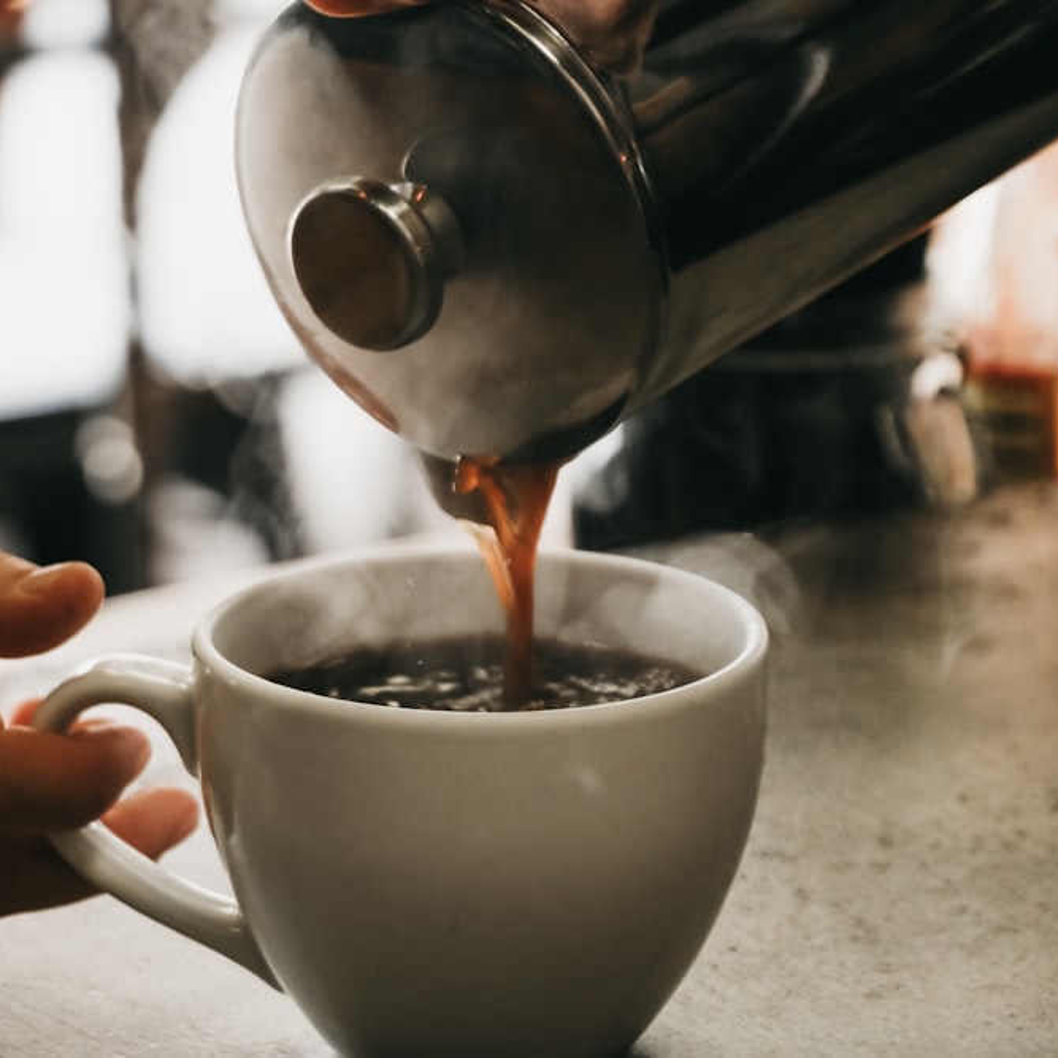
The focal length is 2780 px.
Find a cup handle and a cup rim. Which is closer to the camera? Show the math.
Cup handle: at (119, 855), depth ≈ 48.2 cm
Cup rim: at (487, 720), depth ≈ 43.2 cm
Depths: 43.2 < 48.2
Answer: cup rim
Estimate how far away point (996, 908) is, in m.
0.514
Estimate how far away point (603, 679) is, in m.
0.505
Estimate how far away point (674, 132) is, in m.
0.431
